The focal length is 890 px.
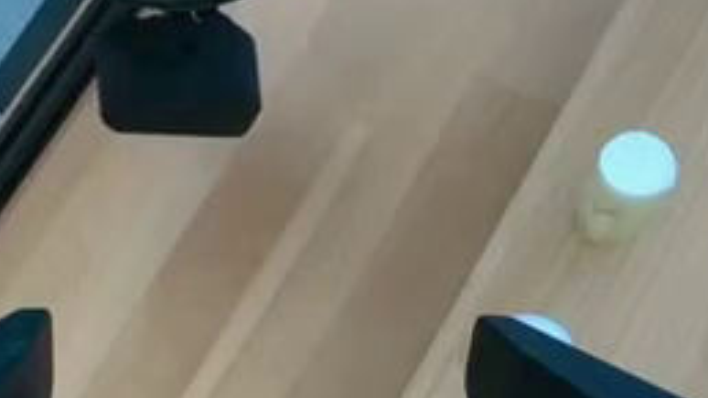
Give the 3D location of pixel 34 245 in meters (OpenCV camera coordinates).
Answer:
(-0.176, 0.026, 0.467)

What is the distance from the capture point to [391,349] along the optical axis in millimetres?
441

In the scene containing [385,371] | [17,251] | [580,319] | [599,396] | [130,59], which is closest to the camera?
[599,396]

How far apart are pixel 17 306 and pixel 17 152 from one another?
3.42 inches

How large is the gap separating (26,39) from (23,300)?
1.809 ft

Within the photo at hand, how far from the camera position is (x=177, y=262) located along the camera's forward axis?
18.18 inches

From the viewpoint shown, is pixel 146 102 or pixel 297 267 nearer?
pixel 146 102

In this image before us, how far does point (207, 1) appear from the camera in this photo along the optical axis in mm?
323

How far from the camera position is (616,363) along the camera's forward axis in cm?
39.2

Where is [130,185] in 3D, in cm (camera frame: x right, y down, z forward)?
(-12.4, -0.8, 47.9)

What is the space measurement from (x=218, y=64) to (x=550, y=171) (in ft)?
0.550

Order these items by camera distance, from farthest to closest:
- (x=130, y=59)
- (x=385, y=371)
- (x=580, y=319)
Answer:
(x=385, y=371)
(x=580, y=319)
(x=130, y=59)

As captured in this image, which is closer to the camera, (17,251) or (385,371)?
(385,371)

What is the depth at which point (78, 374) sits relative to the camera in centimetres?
44.0

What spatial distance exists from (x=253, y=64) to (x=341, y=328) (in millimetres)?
157

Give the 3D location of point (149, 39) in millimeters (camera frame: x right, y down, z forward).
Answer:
(-78, -61, 332)

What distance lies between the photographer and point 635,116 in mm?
434

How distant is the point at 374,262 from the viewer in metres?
0.458

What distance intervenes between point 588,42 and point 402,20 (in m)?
0.098

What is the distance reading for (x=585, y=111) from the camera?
43.5 cm

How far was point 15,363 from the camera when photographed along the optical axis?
0.083 metres

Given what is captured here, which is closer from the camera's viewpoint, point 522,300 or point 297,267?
point 522,300

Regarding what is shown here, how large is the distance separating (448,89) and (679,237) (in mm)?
141
